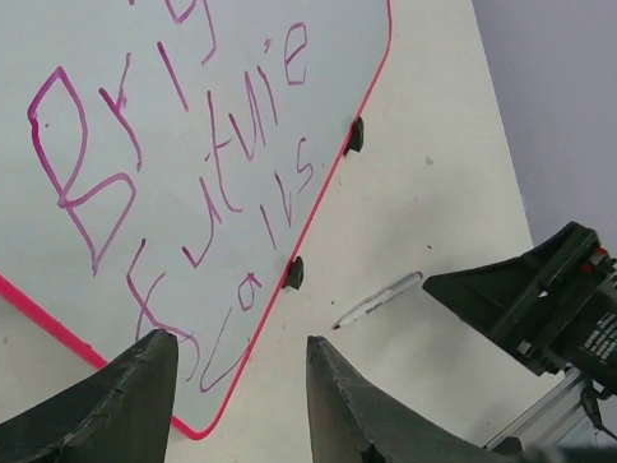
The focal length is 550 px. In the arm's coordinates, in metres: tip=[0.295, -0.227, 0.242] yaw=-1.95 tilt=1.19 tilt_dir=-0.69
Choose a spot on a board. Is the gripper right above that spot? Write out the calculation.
Board: at (89, 119)
Going straight down, the gripper lands at: (16, 367)
Error right in the picture ≈ -0.017 m (as if seen from straight overhead; perspective puts the point's pixel right of the landing spot)
Error up in the picture ≈ 0.094 m
Picture right, in the arm's axes = (cos(yaw), sin(yaw)) = (cos(-1.95), sin(-1.95)) = (-0.370, -0.929)
Picture up, in the arm's axes = (-sin(yaw), cos(yaw)) = (0.929, -0.370)
Move = error right × picture right + error up × picture up = -0.017 × (-0.370, -0.929) + 0.094 × (0.929, -0.370) = (0.094, -0.019) m
Goal = tip + move = (0.295, -0.227) + (0.094, -0.019) = (0.389, -0.246) m
Length of the move = √(0.094² + (-0.019)²) = 0.096 m
Lined up (within 0.02 m)? 0.096 ≥ 0.02, so no
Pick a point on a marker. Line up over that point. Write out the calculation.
Marker: at (408, 282)
Going straight down, the gripper lands at: (16, 367)
Error right in the picture ≈ 0.367 m
Error up in the picture ≈ 0.099 m
Picture right, in the arm's axes = (cos(yaw), sin(yaw)) = (cos(-1.95), sin(-1.95)) = (-0.370, -0.929)
Picture up, in the arm's axes = (-sin(yaw), cos(yaw)) = (0.929, -0.370)
Move = error right × picture right + error up × picture up = 0.367 × (-0.370, -0.929) + 0.099 × (0.929, -0.370) = (-0.044, -0.378) m
Goal = tip + move = (0.295, -0.227) + (-0.044, -0.378) = (0.251, -0.605) m
Length of the move = √((-0.044)² + (-0.378)²) = 0.381 m
Lined up already (within 0.02 m)? 0.381 ≥ 0.02, so no
